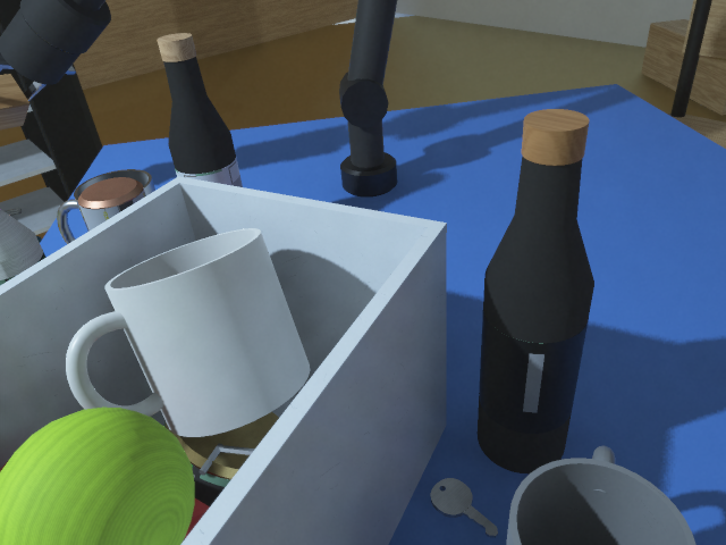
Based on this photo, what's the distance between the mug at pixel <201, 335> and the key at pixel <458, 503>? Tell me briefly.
Roughly 7.7 in.
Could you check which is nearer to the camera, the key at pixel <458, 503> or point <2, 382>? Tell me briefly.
Point <2, 382> is nearer the lens.
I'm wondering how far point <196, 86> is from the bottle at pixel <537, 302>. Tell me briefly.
roughly 14.6 in
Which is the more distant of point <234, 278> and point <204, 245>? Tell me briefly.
Looks like point <204, 245>.
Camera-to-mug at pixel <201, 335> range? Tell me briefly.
Roughly 11.8 in.
